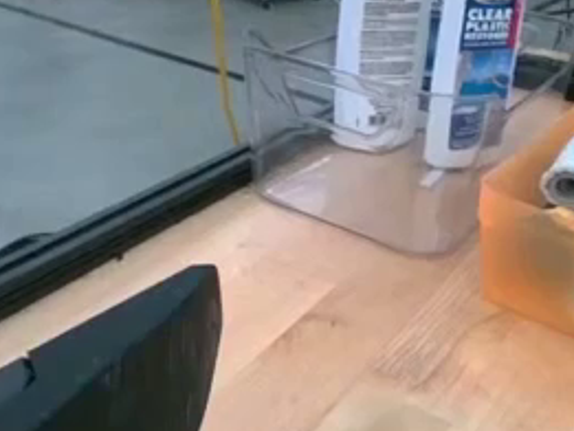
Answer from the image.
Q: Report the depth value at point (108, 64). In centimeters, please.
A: 327.9 centimeters
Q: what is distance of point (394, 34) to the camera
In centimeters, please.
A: 51.4 centimeters
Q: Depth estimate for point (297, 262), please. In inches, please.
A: 16.5 inches
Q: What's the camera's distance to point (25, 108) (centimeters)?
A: 280.7 centimeters
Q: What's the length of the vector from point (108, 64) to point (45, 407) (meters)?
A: 3.374 meters
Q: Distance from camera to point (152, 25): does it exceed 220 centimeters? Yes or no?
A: yes
